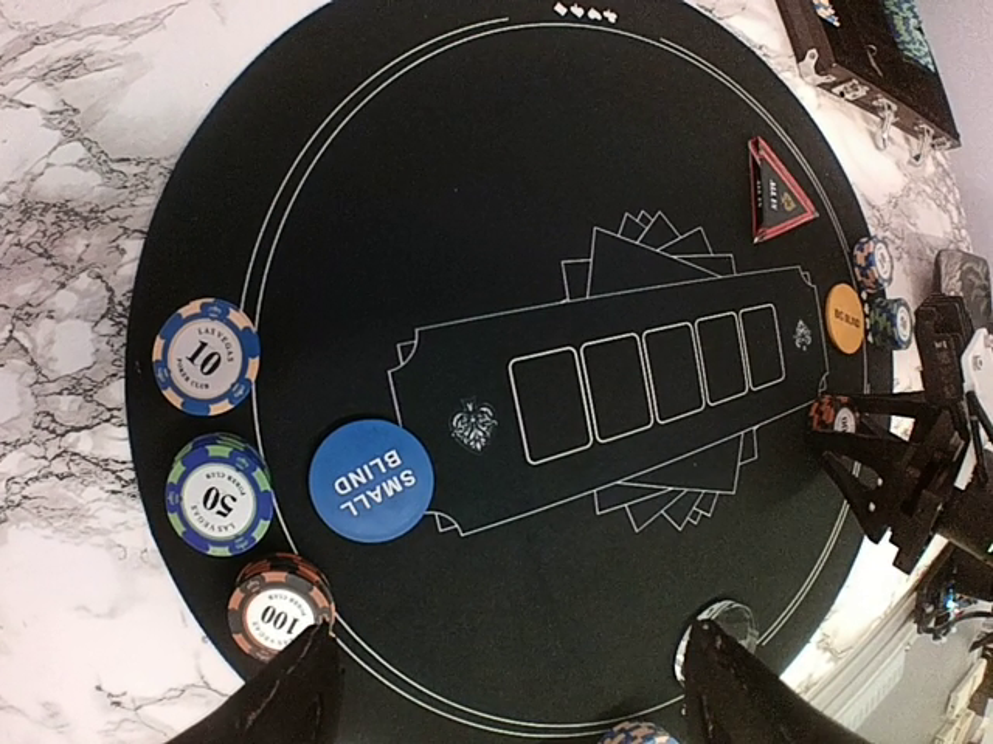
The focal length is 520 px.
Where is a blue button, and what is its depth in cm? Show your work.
Location: (370, 468)
Opposite edges: (309, 481), (433, 481)
Apparent span = 433 - 309 = 124 px
Actual span ≈ 4.9 cm
Distance from the camera = focal length · actual span / apparent span = 520 · 4.9 / 124 = 20.5 cm
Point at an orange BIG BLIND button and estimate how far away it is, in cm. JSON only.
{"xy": [846, 318], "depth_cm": 30.9}
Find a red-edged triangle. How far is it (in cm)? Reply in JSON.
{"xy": [781, 205], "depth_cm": 28.1}
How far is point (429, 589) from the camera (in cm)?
20.6
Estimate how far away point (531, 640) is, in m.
0.22
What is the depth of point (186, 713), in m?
0.17
